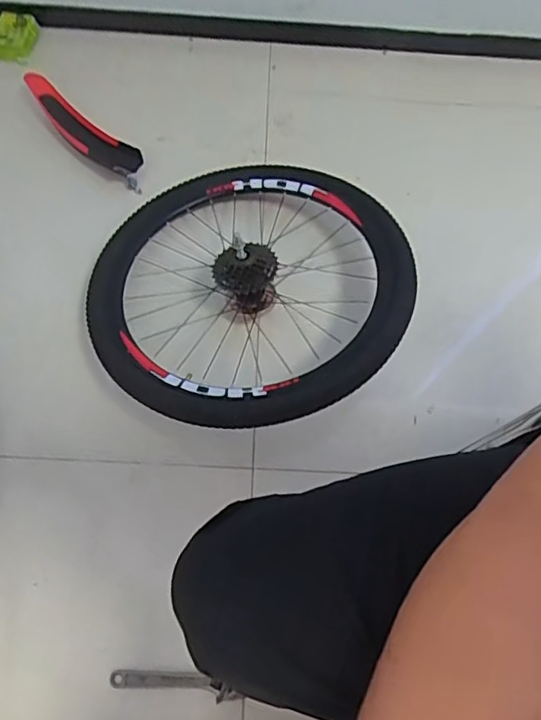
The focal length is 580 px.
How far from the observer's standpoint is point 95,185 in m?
1.063

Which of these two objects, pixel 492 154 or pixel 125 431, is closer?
pixel 125 431

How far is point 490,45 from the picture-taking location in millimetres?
1095

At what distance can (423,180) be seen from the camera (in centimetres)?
145.9

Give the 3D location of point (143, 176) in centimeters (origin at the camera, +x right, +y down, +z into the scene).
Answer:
(-22.7, -32.7, 103.4)

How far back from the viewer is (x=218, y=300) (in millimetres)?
954

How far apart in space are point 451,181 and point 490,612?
1.358m

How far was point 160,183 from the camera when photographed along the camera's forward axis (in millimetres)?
1043

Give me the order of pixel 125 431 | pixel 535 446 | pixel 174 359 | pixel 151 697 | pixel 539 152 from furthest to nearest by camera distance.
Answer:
pixel 539 152
pixel 174 359
pixel 125 431
pixel 151 697
pixel 535 446

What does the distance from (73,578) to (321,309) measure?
53.4 cm

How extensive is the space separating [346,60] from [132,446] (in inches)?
31.34

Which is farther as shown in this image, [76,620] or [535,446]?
[76,620]

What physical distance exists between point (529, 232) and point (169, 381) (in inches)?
48.60

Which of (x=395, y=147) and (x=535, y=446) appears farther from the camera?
(x=395, y=147)

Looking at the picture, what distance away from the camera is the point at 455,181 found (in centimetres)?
146.3

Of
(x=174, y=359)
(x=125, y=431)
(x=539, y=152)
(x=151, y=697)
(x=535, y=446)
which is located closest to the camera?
(x=535, y=446)

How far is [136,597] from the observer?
0.799 meters

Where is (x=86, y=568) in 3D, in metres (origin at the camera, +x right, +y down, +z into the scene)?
(-0.264, 0.299, 0.818)

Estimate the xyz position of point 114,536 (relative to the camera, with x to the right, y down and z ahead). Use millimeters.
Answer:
(-226, 256, 826)

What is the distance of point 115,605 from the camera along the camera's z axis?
0.803 meters

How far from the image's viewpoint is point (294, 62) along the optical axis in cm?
109.2

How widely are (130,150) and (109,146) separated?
4.3cm

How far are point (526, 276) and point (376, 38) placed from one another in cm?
104.1
